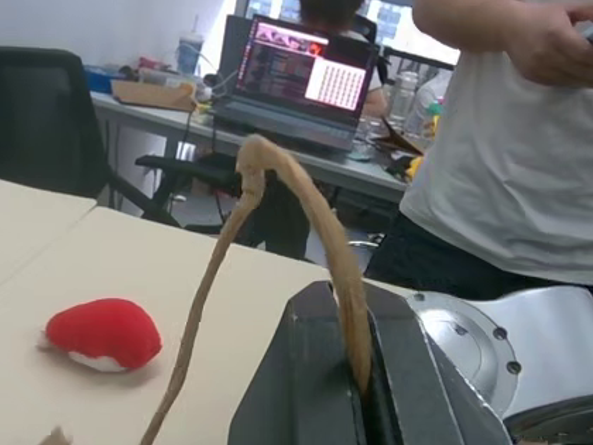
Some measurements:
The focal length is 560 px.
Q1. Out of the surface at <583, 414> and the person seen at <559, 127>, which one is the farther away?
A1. the person seen at <559, 127>

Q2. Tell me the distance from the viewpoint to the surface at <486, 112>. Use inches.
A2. 33.3 in

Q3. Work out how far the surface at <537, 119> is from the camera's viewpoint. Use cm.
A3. 80.8 cm

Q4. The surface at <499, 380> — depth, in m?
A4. 0.213 m

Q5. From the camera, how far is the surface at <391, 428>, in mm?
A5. 60 mm

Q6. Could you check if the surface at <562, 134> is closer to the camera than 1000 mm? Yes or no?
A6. yes

